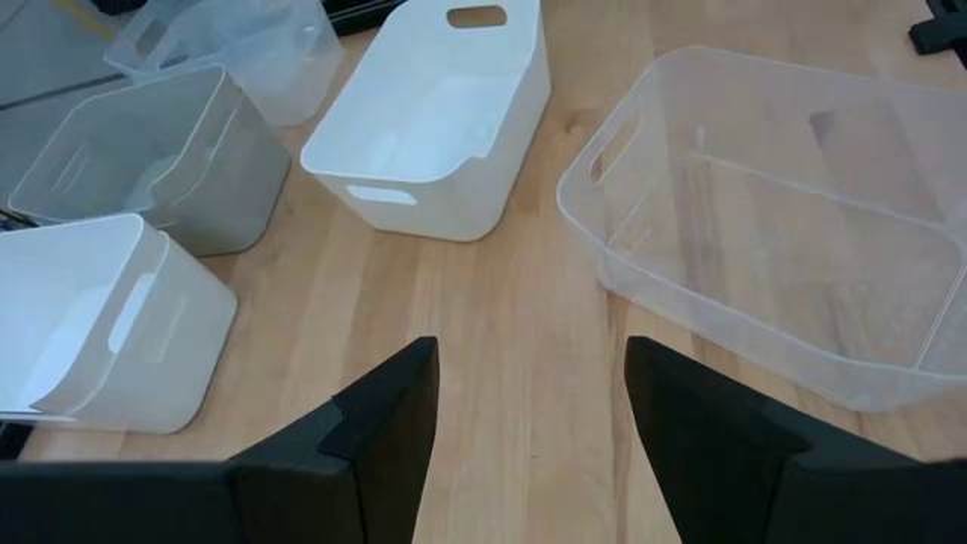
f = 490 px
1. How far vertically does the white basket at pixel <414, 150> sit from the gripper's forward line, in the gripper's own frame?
up: 1.3 cm
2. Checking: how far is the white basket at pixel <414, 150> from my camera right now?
44.2 cm
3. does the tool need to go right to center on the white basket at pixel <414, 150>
no
